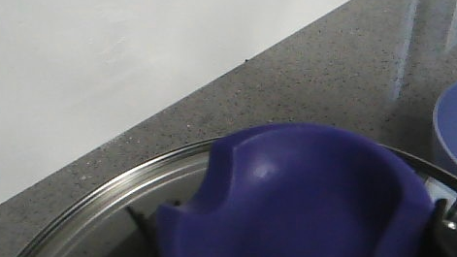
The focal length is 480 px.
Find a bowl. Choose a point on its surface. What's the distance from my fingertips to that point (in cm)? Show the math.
Where the fingertips would meet: at (294, 238), depth ~ 11.6 cm
Bowl: at (294, 242), depth ~ 10.8 cm
Ahead = object depth - fingertip depth = 10.8 - 11.6 = -0.8 cm
Right of the fingertips ~ 0.0 cm
Down from the fingertips ~ -0.1 cm
Straight-line distance = sqrt(ahead**2 + right**2 + down**2) = sqrt((-0.8)**2 + 0.0**2 + (-0.1)**2) = 0.8 cm
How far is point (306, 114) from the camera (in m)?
0.444
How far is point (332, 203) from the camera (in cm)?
11.8
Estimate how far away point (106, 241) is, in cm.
8.9
